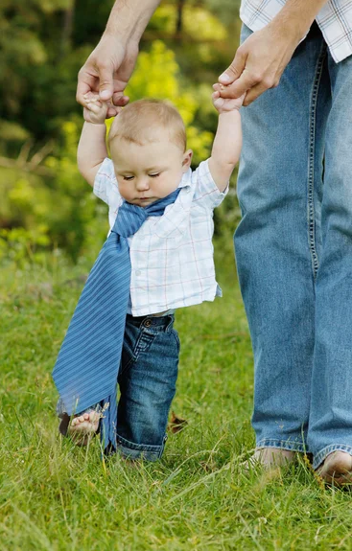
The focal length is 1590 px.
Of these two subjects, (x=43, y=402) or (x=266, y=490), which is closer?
(x=266, y=490)

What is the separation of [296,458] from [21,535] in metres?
1.52

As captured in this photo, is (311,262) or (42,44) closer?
(311,262)

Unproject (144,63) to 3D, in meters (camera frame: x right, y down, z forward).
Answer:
(-0.38, -2.53, 18.96)

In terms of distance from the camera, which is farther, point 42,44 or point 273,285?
point 42,44

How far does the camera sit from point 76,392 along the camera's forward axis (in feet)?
13.4

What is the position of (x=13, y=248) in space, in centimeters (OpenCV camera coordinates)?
(-116, -19, 1135)

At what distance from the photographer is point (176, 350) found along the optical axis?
14.4 ft

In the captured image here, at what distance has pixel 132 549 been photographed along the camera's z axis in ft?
9.79

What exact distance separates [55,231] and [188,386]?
15540 millimetres

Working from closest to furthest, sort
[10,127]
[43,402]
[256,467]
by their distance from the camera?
[256,467]
[43,402]
[10,127]

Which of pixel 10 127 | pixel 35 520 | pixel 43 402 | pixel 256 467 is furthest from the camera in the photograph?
pixel 10 127

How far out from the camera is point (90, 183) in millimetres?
4581

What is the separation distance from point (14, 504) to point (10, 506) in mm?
70

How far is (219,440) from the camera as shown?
441 cm

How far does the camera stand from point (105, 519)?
10.5 ft

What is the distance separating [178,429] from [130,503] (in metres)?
2.21

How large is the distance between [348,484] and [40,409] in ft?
5.77

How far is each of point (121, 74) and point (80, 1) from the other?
23.3 metres

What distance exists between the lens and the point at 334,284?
13.6 feet

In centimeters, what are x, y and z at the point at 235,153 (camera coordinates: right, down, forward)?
(15, -31, 409)

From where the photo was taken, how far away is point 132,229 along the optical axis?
165 inches

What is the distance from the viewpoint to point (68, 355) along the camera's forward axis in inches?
165
